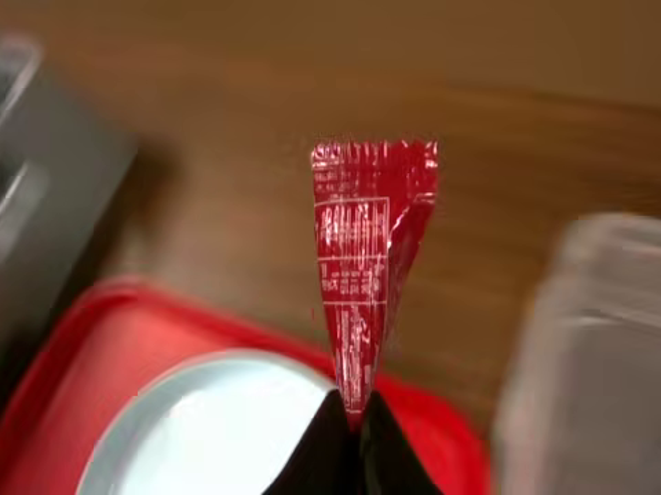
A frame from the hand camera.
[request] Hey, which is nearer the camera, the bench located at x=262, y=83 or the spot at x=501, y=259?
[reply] The spot at x=501, y=259
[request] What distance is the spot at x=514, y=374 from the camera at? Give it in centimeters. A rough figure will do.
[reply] 27 cm
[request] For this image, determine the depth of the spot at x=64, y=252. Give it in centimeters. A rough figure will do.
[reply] 35 cm
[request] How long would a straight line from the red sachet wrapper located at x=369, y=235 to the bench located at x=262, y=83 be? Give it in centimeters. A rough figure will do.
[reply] 34 cm
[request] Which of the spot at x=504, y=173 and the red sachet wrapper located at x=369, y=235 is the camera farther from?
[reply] The spot at x=504, y=173
